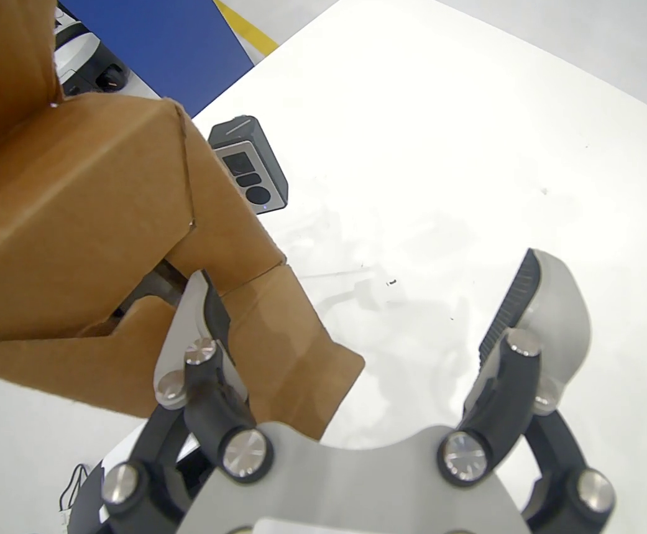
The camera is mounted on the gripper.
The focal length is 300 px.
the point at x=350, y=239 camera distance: 0.38 m
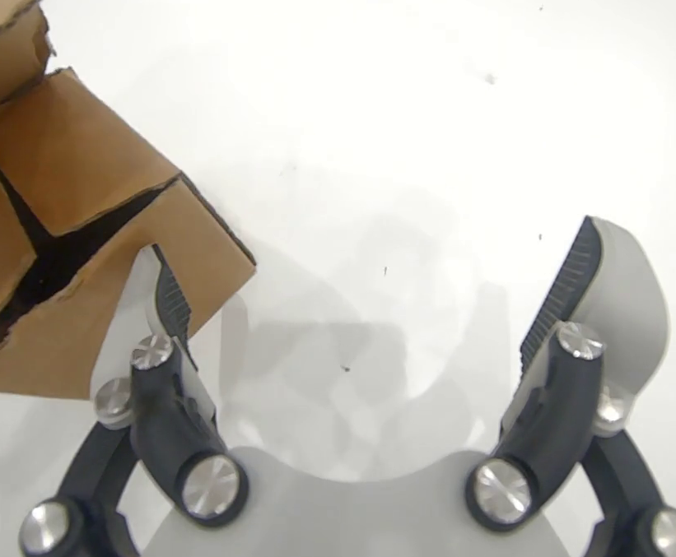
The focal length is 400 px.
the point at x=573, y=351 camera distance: 0.07 m
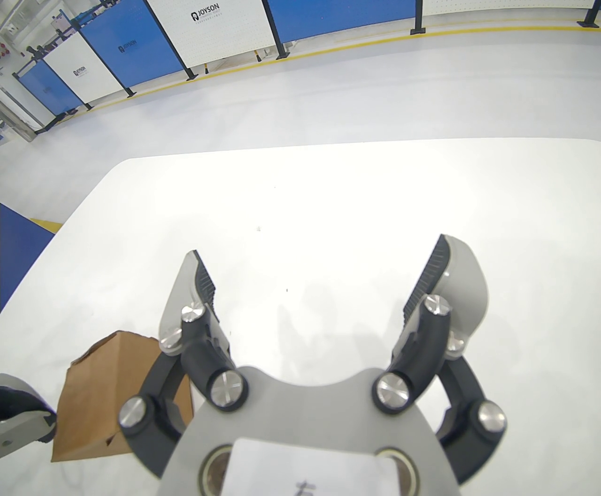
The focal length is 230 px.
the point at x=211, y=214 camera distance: 0.37 m
